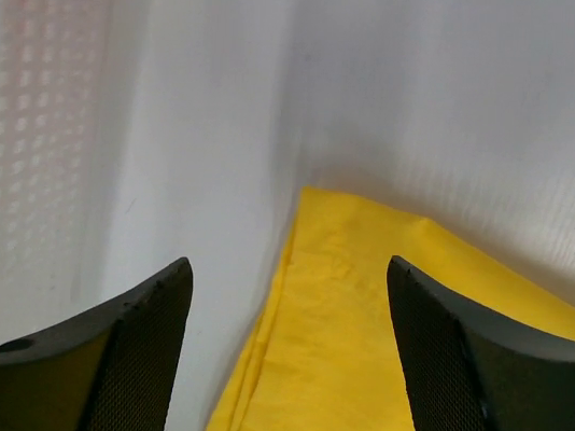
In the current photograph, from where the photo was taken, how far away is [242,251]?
24.6 cm

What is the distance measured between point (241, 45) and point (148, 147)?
0.083m

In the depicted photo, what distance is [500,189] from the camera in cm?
19.4

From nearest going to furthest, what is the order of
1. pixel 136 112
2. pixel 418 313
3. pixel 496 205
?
pixel 418 313
pixel 496 205
pixel 136 112

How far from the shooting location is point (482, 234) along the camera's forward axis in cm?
20.1

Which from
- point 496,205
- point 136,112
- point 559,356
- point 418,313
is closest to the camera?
point 559,356

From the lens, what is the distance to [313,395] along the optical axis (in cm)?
24.3

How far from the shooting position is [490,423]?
0.072m

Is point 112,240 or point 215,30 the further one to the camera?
point 112,240

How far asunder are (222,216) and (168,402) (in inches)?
5.32

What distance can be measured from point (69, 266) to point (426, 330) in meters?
0.258

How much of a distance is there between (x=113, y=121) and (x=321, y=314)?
0.553ft

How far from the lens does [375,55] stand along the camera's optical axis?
199 millimetres

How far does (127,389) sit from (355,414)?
181mm

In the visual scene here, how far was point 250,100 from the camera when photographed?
223 millimetres

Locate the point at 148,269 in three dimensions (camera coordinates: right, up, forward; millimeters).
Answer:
(-91, -35, 271)

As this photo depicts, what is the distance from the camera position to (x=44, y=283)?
26.9cm

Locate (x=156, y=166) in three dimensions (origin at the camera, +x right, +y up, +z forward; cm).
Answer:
(-7.8, 2.9, 25.1)

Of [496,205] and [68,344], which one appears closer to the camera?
[68,344]

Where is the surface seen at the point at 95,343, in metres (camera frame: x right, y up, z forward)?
(-0.036, -0.024, 0.078)

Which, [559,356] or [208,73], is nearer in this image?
[559,356]

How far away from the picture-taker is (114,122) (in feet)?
0.829
